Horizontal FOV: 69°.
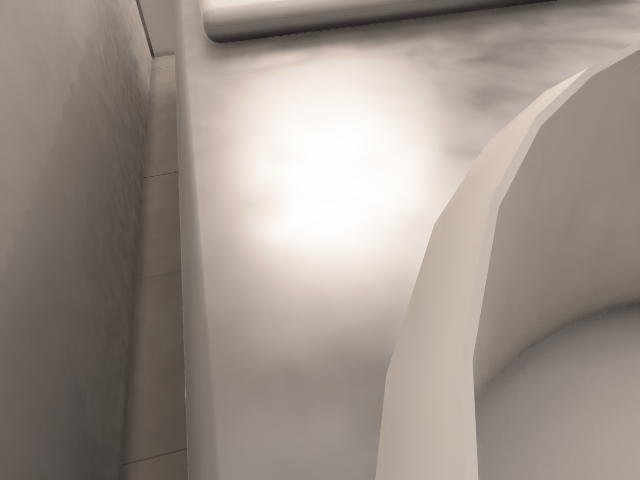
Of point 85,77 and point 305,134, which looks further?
point 85,77

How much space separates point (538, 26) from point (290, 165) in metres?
0.29

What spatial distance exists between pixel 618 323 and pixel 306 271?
116mm

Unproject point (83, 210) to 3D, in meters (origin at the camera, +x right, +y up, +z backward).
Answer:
(-0.572, 0.071, -1.131)

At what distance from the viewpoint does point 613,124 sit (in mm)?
108

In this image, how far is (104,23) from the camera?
1775 mm

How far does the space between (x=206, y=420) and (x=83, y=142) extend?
4.179 feet

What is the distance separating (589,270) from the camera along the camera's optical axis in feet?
0.48

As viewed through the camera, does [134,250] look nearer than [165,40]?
Yes

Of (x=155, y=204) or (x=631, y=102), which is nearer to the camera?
(x=631, y=102)

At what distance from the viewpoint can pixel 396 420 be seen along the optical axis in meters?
0.04

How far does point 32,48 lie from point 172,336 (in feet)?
2.57

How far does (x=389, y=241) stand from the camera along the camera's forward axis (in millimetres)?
207

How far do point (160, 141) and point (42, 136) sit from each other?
4.022 ft

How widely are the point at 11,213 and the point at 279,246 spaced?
0.75m

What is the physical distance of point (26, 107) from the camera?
918 millimetres

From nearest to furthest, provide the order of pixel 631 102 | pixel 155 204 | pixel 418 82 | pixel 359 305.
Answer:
pixel 631 102 → pixel 359 305 → pixel 418 82 → pixel 155 204

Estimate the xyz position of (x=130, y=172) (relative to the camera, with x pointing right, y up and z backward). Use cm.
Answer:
(-69.7, 24.8, -172.1)

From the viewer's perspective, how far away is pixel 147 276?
1.51 m

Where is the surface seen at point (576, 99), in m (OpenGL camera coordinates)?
(0.050, 0.028, -0.092)

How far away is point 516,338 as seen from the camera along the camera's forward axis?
0.14 m

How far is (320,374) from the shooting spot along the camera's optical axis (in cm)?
15.9

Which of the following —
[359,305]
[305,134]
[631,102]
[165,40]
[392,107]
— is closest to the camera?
[631,102]
